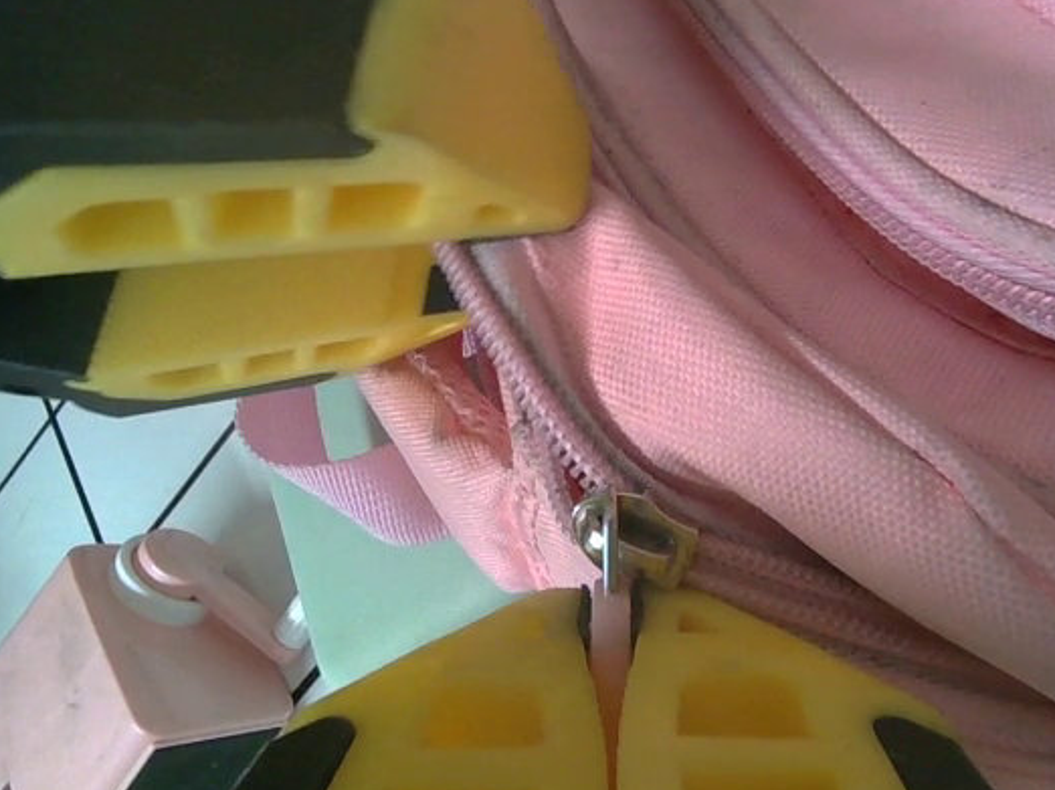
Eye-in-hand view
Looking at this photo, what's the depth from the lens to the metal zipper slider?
81 mm
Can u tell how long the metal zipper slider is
12 mm
